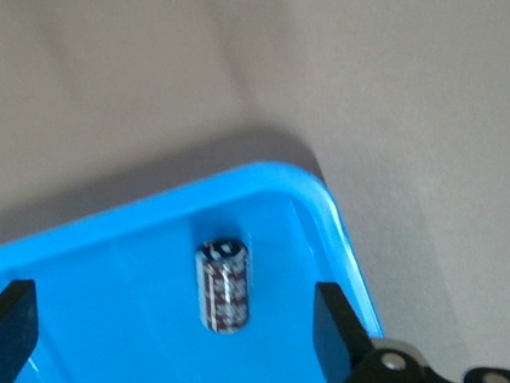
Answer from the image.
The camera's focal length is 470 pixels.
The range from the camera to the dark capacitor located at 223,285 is 26 centimeters.
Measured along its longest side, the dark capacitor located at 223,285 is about 5 centimeters.
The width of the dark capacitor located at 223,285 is 3 centimeters.
